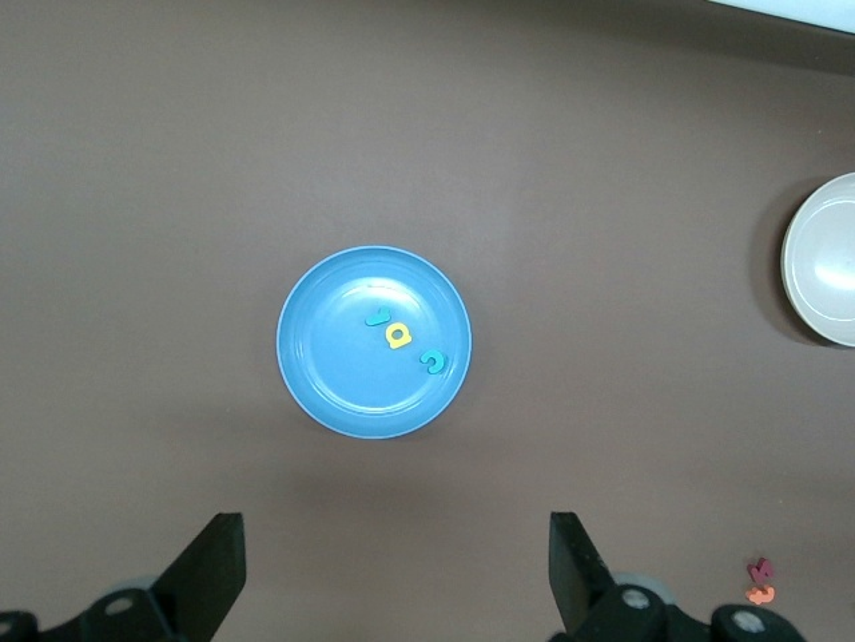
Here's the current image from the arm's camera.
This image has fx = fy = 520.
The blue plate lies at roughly 55 cm from the camera.
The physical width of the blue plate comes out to 20 cm.
